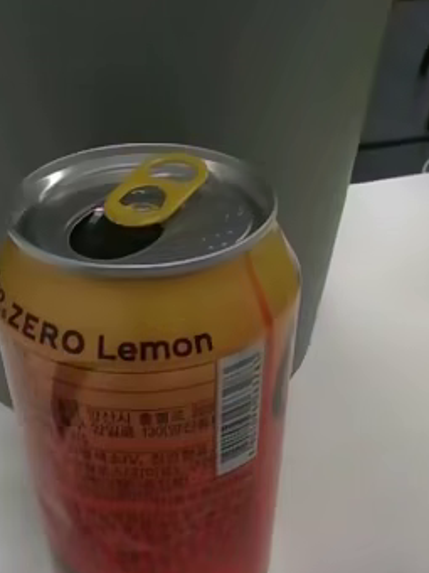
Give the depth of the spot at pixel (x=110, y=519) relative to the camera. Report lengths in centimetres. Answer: ~14.2cm
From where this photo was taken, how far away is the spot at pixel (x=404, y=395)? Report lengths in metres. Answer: ~0.267m
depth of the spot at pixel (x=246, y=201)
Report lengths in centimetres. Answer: ~13.7cm
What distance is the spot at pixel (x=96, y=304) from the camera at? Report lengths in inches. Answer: ~4.5in
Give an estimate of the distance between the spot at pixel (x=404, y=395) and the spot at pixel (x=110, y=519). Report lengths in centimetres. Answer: ~16.0cm
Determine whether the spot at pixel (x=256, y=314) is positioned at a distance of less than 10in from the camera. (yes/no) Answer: yes
